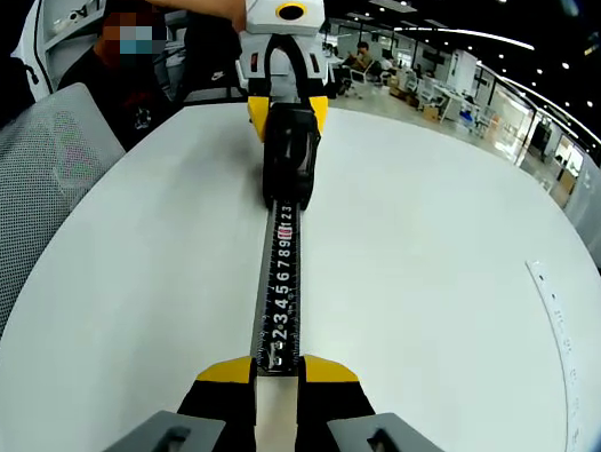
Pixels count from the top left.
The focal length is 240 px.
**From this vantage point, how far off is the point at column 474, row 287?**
18.1cm

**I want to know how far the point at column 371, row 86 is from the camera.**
450.8cm

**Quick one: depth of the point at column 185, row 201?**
22.1cm

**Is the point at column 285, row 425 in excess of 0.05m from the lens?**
Yes

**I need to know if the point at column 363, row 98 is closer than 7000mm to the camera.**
Yes

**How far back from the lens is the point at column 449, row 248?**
21.4cm

